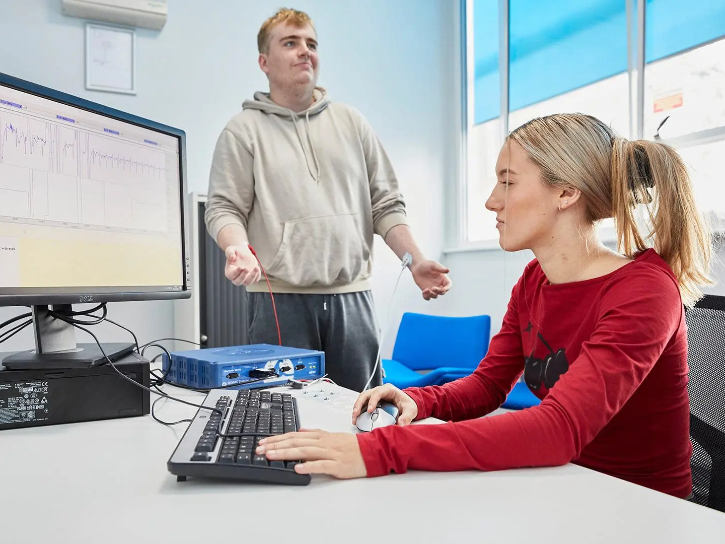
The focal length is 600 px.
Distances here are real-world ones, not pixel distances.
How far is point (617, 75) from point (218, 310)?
7.49 feet

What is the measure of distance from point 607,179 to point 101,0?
2773 millimetres

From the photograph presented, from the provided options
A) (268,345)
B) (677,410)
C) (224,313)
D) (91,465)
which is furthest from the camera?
(224,313)

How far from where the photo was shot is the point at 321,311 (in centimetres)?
165

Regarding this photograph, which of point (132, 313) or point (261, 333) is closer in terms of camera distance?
point (261, 333)

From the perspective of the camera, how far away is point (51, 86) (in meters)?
2.95

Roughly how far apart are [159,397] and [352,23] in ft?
10.3

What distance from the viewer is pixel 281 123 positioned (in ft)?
5.82

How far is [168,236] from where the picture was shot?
113 cm

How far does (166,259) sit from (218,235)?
1.43ft

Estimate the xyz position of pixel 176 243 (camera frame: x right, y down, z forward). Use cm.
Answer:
(-37, -6, 115)

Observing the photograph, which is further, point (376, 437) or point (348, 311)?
point (348, 311)

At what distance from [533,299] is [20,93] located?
0.95 m

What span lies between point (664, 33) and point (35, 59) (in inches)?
118

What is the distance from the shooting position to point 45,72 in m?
2.87

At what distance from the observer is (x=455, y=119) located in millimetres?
3968

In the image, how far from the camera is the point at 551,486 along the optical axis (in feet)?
2.16

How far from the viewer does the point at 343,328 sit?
165 cm

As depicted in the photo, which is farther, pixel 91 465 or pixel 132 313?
pixel 132 313

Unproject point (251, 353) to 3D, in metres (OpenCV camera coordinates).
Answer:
(-0.24, 0.18, 1.28)

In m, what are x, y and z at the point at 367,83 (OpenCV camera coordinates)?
(0.03, -1.17, 3.72)

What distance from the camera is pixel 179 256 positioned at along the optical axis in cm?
115

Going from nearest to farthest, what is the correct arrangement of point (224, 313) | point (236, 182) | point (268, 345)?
1. point (268, 345)
2. point (236, 182)
3. point (224, 313)
